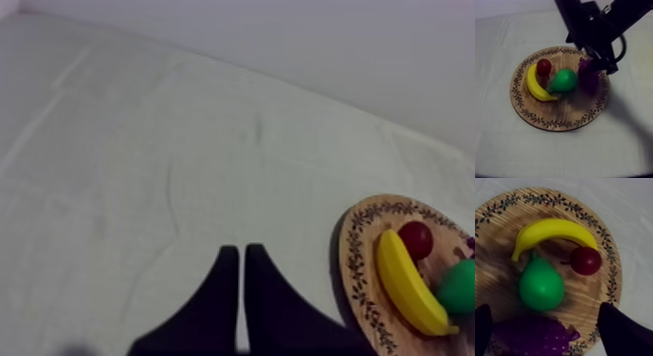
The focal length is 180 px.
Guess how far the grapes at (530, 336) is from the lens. Approximately 23.0 cm.
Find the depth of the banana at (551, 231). Approximately 27.5 cm.
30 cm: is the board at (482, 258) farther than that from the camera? No.
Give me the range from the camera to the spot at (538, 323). Approximately 24.4 cm.
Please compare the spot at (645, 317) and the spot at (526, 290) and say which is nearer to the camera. The spot at (526, 290).
